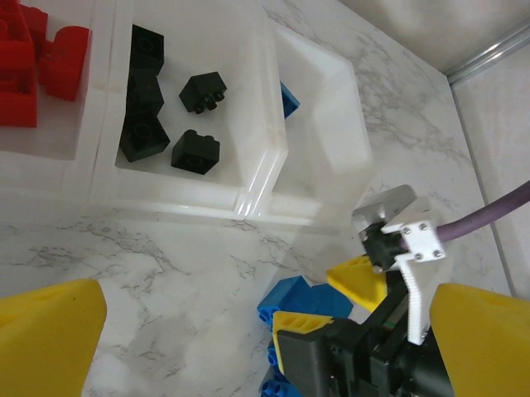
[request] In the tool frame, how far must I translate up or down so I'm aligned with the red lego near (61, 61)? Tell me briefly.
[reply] Shift 4.5 centimetres up.
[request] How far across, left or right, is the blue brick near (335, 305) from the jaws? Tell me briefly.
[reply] Best guess: 6.2 centimetres to the right.
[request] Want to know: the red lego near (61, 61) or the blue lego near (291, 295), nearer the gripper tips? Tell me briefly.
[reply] The blue lego — that one's closer.
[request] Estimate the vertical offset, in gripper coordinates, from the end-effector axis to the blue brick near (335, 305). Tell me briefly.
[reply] It's 15.9 centimetres down.
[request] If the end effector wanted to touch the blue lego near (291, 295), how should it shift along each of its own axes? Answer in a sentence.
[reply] Go 2.0 centimetres to the right, 13.4 centimetres down and 12.8 centimetres forward.
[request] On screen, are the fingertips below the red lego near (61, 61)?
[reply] Yes.
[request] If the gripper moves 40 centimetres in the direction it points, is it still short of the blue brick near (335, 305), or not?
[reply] no
